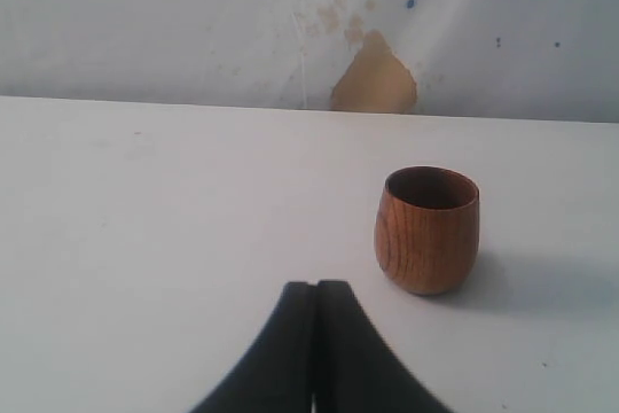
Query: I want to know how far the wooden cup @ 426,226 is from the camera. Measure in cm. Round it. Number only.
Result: 38
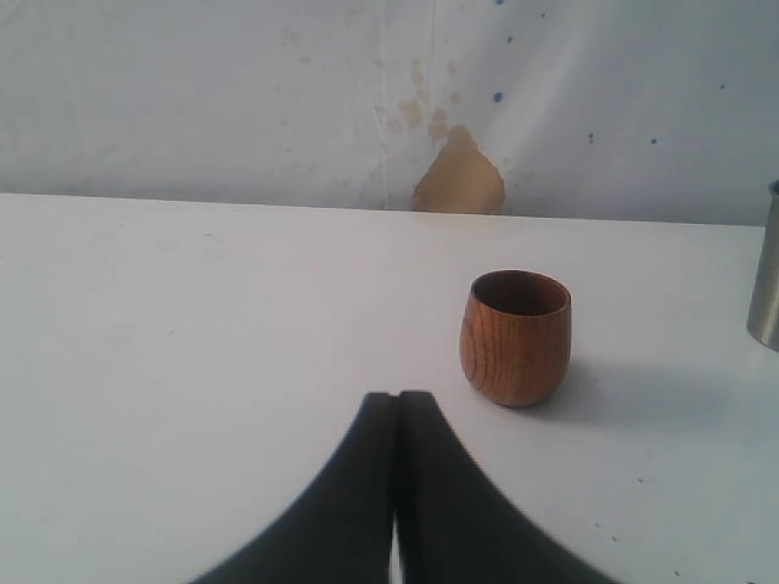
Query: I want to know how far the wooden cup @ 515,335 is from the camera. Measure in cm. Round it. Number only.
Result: 38
